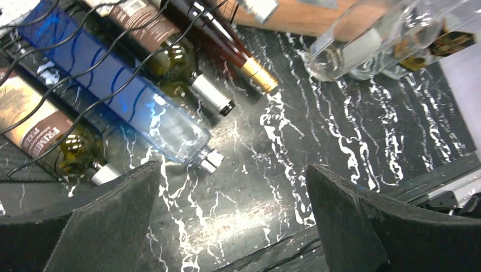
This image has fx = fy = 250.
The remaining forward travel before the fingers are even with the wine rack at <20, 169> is 9.1 cm.
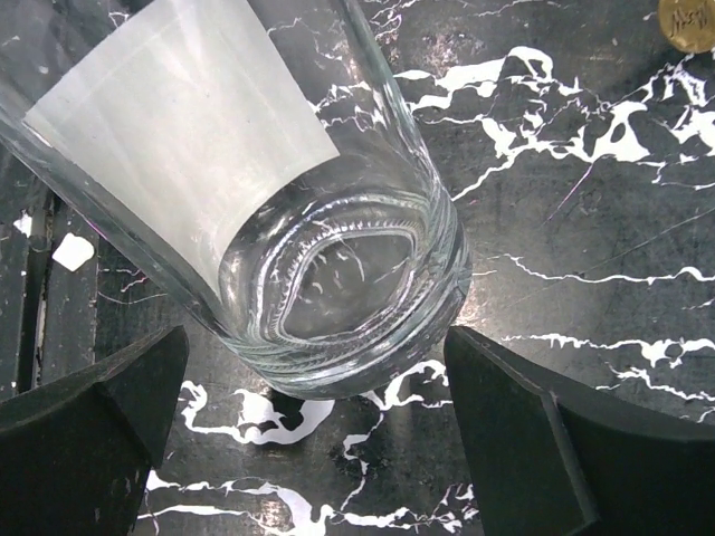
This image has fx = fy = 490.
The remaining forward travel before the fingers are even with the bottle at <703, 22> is 9.2 cm.
